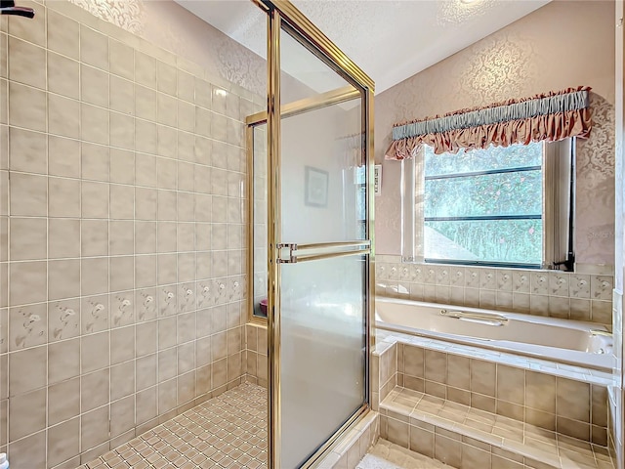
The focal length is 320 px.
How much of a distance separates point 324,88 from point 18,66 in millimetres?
1247

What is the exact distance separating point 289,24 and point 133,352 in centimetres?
172

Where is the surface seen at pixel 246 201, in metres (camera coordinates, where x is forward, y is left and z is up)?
(2.34, 0.49, 0.24)

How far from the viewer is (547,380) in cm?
151

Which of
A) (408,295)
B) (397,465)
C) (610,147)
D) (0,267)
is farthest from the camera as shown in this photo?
(408,295)

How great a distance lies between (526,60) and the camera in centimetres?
256

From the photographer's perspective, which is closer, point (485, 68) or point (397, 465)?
point (397, 465)

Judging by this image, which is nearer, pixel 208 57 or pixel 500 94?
pixel 208 57

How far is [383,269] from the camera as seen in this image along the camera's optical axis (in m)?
3.31

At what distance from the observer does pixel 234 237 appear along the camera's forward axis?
7.39 ft

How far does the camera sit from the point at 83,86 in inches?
57.1

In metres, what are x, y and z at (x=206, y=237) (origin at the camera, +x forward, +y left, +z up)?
(2.05, 0.69, -0.02)

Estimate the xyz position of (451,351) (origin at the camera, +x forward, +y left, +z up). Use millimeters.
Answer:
(1753, -772, -647)

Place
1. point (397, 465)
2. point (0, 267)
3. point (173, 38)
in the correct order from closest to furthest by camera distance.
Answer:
point (0, 267) → point (397, 465) → point (173, 38)

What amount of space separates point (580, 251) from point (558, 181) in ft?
1.82

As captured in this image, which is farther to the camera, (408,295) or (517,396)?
(408,295)

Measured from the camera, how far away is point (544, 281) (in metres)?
2.50

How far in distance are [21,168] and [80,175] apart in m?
0.21

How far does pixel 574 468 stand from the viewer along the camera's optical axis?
1287mm

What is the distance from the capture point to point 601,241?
229cm

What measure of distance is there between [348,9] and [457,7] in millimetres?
952

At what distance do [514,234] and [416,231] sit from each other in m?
0.81

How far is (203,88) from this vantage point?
201cm
